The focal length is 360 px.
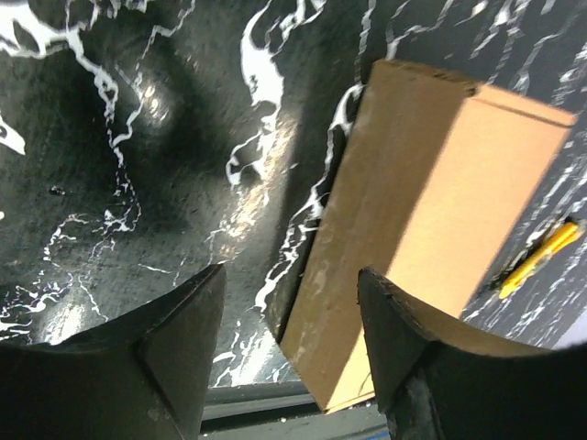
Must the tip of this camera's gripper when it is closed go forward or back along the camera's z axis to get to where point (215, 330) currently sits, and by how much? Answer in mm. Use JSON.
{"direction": "back", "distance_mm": 21}

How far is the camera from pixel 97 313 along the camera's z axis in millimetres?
156

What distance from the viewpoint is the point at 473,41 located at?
187 mm

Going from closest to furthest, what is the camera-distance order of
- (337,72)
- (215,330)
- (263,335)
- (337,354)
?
(215,330)
(337,72)
(337,354)
(263,335)

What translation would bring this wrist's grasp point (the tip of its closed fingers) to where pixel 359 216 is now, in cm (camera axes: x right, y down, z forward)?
(3.3, -2.2, 2.3)

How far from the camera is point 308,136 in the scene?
16.5 cm

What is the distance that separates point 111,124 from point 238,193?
0.058 m

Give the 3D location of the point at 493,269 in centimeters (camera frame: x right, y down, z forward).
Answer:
(19.7, 4.5, 35.0)

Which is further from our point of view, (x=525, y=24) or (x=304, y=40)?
(x=525, y=24)

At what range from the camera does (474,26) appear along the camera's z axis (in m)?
0.181

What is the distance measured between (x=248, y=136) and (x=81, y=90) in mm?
61

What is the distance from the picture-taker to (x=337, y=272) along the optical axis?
186mm

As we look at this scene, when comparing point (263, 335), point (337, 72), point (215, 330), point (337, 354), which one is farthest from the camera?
point (263, 335)

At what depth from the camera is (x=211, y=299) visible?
12.2cm

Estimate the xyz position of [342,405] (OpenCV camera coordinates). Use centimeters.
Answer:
(2.8, 10.6, 20.6)

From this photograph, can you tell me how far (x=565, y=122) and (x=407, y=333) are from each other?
0.509ft

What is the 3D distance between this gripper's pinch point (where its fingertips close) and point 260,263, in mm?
44

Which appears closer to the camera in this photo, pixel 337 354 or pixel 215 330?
pixel 215 330

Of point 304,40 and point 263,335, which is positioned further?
point 263,335

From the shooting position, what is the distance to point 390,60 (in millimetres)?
162

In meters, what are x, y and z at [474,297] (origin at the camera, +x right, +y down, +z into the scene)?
(0.184, 0.076, 0.363)

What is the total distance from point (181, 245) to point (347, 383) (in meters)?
0.116

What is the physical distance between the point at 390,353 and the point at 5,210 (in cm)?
13.2

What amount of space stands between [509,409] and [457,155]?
0.361 ft

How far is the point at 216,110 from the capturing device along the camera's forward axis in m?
0.138

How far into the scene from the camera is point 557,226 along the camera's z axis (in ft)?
1.247

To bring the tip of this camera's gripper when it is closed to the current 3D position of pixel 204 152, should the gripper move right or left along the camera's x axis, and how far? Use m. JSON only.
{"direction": "left", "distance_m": 0.035}
